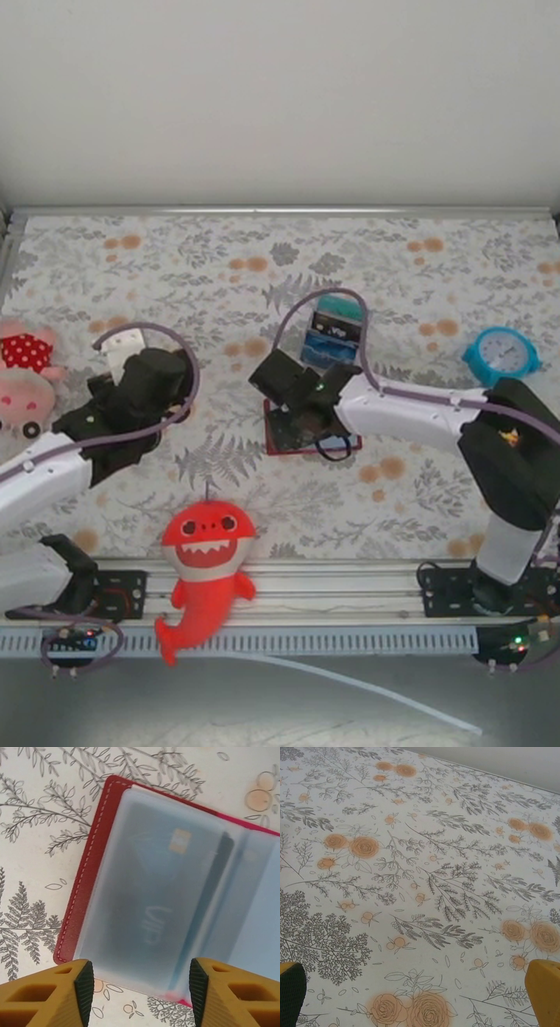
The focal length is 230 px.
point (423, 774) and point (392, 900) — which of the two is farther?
point (423, 774)

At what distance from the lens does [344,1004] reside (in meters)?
0.214

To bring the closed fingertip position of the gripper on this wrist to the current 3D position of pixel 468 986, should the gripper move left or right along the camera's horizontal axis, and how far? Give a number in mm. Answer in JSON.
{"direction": "right", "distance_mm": 53}

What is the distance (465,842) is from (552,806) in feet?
0.719

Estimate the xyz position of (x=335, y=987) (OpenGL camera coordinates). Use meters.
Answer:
(-0.082, -0.098, -0.220)

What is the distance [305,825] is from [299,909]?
0.133 m

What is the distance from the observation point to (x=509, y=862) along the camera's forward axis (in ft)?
1.134

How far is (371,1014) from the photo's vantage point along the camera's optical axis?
0.214 meters

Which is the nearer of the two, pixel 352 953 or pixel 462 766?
pixel 352 953

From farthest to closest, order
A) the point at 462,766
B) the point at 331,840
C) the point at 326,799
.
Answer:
1. the point at 462,766
2. the point at 326,799
3. the point at 331,840

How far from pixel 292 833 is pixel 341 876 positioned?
0.333 ft

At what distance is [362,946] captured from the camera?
0.805 ft

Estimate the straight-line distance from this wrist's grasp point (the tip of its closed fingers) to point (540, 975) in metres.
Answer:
0.047

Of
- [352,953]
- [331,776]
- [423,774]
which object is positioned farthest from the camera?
[423,774]

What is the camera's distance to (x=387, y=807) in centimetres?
36.7

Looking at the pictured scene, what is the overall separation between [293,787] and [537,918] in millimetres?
412

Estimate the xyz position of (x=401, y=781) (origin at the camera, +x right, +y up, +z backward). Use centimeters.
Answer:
(-3.4, 19.0, -40.9)

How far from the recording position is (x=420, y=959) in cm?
24.9

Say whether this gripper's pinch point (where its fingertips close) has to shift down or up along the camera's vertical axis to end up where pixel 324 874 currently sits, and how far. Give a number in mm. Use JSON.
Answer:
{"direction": "up", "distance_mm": 51}

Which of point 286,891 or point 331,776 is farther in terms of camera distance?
point 331,776

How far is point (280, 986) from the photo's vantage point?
7.6 cm

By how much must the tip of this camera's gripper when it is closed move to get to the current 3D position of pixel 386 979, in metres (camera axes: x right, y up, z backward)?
(-0.031, -0.059, -0.139)

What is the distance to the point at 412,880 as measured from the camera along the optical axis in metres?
0.301

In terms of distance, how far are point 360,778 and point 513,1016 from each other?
410 millimetres

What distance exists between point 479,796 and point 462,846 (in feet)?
0.448

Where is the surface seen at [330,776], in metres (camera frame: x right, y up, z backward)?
(-0.153, 0.189, -0.384)

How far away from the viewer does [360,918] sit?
0.261m
